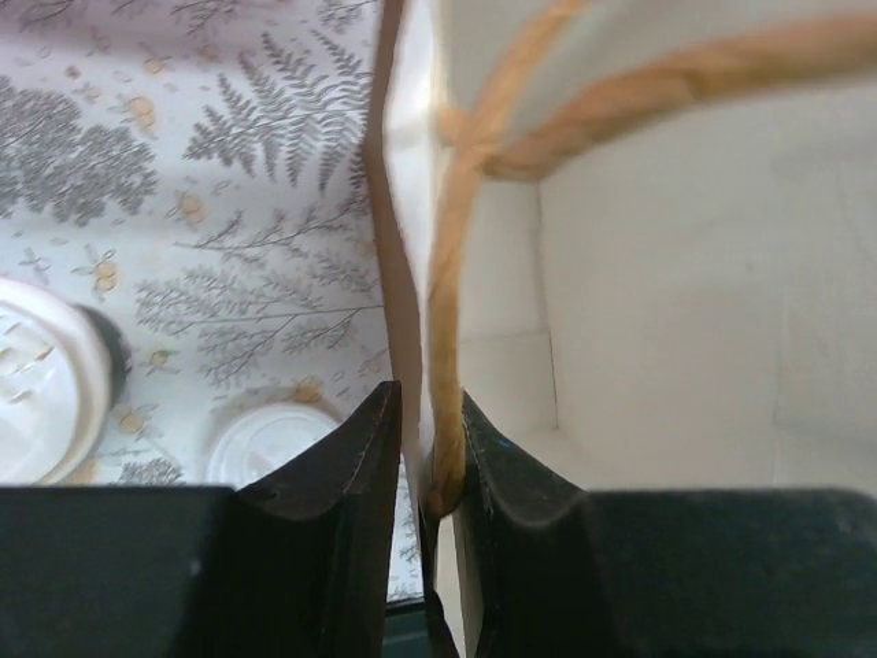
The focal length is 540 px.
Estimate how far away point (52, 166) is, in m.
0.29
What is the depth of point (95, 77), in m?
0.30
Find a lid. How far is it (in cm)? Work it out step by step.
Position in the image: (269, 435)
Opposite edges: (206, 474), (313, 407)
Size in pixels = sqrt((313 - 206)^2 + (474 - 407)^2) = 126 px
Physical size ≈ 7.7 cm
Distance from the camera = focal length * physical size / size in pixels = 540 * 7.7 / 126 = 33.0 cm
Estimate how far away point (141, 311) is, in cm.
31.4
